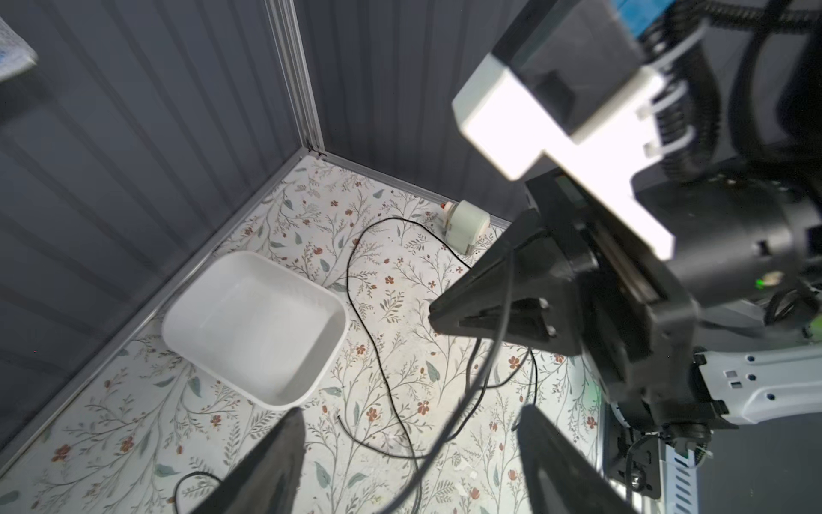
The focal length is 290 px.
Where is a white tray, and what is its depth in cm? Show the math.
Location: (255, 324)
Edge pixels: (191, 284), (327, 368)
Size in the image = sqrt((327 - 191)**2 + (368 - 284)**2) = 160 px
Actual size ~ 23.7 cm
Depth = focal length * actual size / size in the image = 290 * 23.7 / 160 = 43.0 cm
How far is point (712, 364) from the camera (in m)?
0.32
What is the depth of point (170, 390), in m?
0.42
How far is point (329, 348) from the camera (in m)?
0.45
